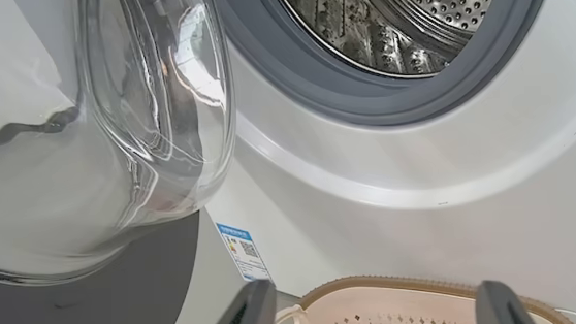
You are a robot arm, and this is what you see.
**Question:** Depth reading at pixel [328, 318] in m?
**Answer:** 0.522 metres

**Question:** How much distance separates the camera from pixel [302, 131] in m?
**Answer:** 0.530 metres

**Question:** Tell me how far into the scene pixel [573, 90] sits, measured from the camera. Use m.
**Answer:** 0.318 metres

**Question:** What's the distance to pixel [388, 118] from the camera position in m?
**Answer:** 0.442 metres

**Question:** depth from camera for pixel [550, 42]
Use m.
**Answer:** 0.317 metres

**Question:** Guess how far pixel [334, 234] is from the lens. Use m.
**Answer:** 0.566 metres

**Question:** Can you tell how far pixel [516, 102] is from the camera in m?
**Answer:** 0.355 metres

